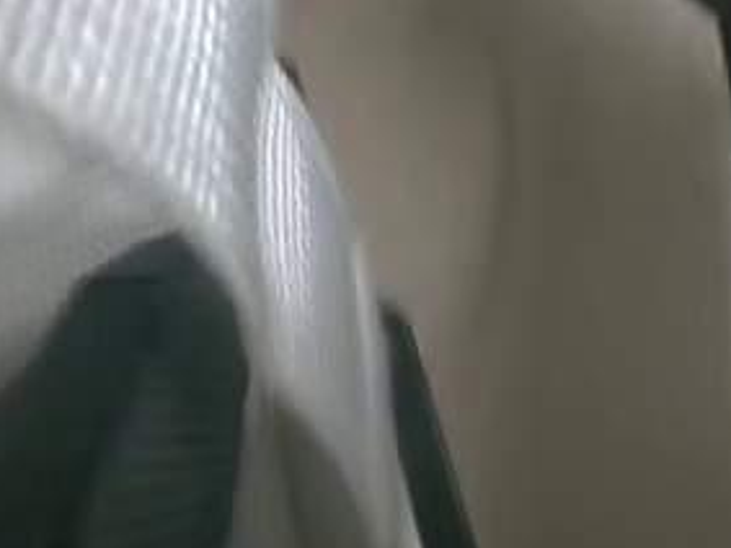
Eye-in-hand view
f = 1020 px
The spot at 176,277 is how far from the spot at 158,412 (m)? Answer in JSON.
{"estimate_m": 0.014}
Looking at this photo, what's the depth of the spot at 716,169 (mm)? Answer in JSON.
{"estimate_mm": 309}
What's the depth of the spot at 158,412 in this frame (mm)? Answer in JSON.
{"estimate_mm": 75}
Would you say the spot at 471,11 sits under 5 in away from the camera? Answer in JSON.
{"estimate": false}
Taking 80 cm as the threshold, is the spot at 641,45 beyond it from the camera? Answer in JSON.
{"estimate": false}
